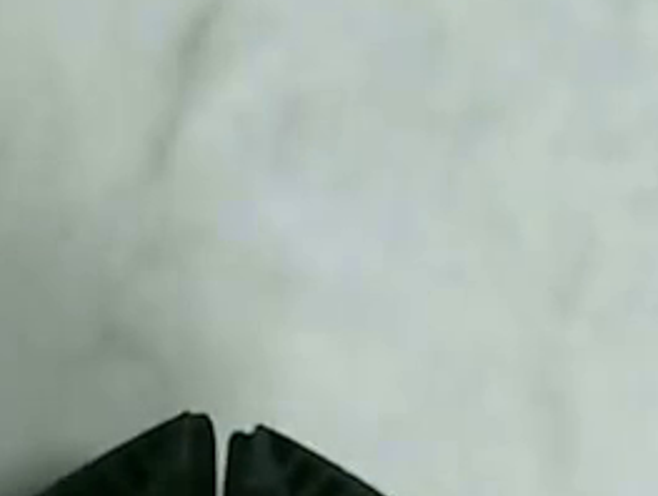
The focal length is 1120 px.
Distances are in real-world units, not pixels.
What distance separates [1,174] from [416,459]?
0.073 meters

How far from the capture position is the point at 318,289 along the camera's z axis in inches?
6.50

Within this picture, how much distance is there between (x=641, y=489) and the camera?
0.586 feet

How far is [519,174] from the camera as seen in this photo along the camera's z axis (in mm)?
175

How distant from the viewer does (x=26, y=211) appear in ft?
0.506

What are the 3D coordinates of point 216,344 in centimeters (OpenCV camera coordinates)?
(-1.6, 1.4, 16.0)

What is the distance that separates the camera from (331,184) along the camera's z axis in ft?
0.546

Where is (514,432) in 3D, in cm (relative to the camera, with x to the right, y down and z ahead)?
(2.8, 2.8, 17.3)

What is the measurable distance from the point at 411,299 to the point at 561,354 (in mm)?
26

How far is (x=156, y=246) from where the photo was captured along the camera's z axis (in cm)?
15.9

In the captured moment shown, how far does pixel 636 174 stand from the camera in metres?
0.181

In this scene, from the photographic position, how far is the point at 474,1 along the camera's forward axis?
6.84 inches

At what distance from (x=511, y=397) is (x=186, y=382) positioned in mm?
51

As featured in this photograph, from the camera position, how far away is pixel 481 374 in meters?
0.172

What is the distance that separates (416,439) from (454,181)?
0.039 metres

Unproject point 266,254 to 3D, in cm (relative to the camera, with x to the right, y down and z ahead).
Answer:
(-0.9, 0.1, 16.3)

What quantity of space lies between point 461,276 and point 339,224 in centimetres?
2.1
